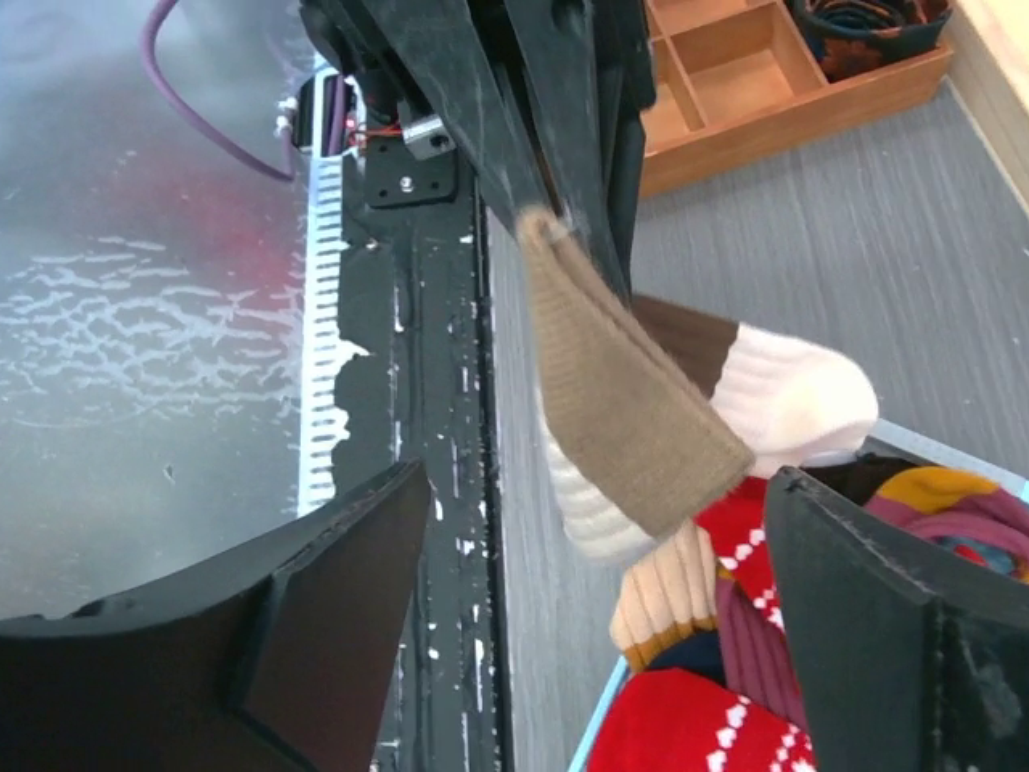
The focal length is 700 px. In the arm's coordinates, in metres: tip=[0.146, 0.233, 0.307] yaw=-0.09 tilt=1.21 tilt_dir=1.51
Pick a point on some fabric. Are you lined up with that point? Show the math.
Fabric: pixel (785, 386)
Going straight down, the gripper lands at: (630, 568)
Gap right in the image: about 0.059 m
Gap up in the image: about 0.048 m
Image right, in the arm's axes = (cos(yaw), sin(yaw)) = (cos(-0.09), sin(-0.09)) = (0.996, -0.090)
Image up, in the arm's axes = (-sin(yaw), cos(yaw)) = (0.090, 0.996)
Move = gap right * image right + gap up * image up = 0.059 * (0.996, -0.090) + 0.048 * (0.090, 0.996) = (0.063, 0.042) m
Target = tip + move = (0.146, 0.233) + (0.063, 0.042) = (0.209, 0.275) m
Length of the move = sqrt(0.063^2 + 0.042^2) = 0.076 m
Lined up (within 0.02 m)? 0.076 >= 0.02, so no
